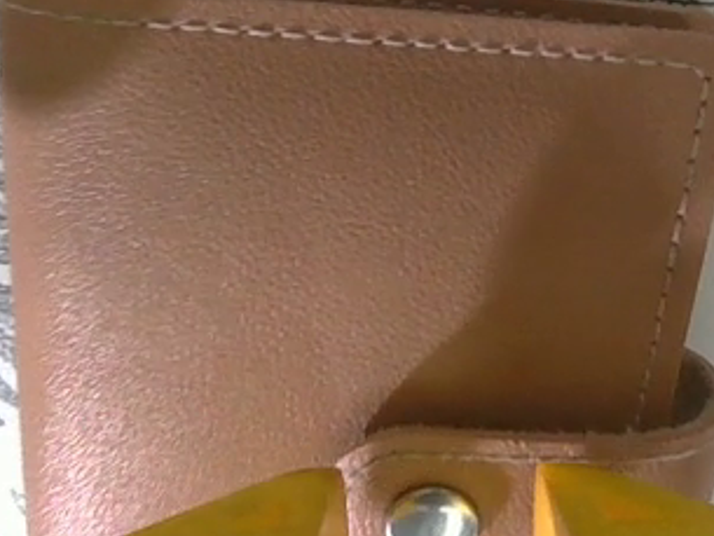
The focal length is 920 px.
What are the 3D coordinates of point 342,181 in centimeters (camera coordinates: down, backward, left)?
(-0.8, -8.8, 0.1)

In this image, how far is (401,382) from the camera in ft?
0.31

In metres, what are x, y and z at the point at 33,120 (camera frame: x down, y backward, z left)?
(-0.014, -0.089, 0.031)

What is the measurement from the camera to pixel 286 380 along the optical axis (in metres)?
0.10

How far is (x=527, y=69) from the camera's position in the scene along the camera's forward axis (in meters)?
0.08

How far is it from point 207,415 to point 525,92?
4.7cm

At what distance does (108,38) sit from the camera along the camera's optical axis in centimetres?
8.4

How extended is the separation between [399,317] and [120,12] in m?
0.04

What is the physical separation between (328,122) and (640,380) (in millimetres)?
43

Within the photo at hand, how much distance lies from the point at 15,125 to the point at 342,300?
0.04 m

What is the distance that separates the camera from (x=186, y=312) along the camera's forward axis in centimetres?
9.4

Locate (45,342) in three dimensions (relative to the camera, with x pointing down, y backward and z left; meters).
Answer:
(0.007, -0.099, 0.032)

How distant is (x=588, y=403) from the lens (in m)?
0.10

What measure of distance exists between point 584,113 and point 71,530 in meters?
0.07

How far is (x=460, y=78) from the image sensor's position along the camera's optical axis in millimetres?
84

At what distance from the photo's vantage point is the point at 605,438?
0.312 feet

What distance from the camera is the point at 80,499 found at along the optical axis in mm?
105
